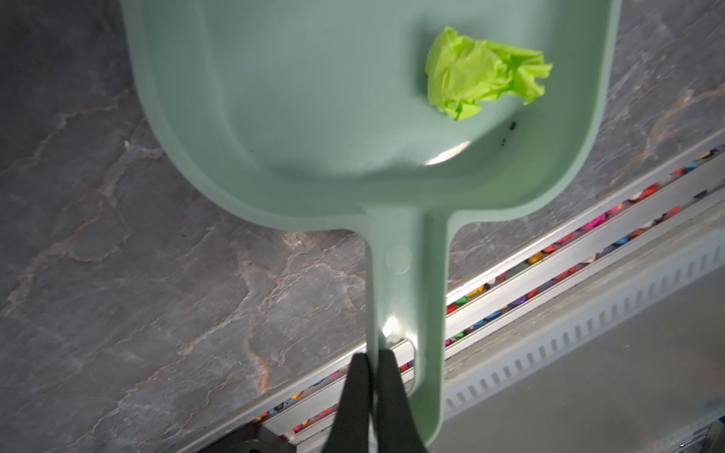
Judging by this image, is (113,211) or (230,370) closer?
(113,211)

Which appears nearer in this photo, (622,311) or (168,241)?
(168,241)

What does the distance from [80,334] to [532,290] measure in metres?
0.27

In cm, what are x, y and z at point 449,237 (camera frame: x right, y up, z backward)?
(2.7, -0.4, -8.3)

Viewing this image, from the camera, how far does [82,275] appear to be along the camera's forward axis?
0.377ft

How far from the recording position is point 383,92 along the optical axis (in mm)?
99

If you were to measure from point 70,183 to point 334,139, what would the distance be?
10.4 centimetres

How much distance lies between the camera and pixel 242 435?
0.650ft

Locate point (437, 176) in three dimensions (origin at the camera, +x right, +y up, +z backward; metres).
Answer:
(0.031, 0.019, -0.111)

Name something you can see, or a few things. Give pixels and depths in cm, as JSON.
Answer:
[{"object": "pale green dustpan", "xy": [313, 98], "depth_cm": 9.6}]

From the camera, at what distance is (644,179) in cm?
16.0

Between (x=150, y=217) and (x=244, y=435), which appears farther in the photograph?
(x=244, y=435)

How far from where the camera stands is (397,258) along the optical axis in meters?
0.09

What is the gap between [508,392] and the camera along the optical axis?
23.2cm

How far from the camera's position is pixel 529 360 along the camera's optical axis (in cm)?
21.6

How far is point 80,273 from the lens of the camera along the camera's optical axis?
114 millimetres

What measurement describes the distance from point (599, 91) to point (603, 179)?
0.09 meters

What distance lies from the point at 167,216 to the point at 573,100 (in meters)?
0.17
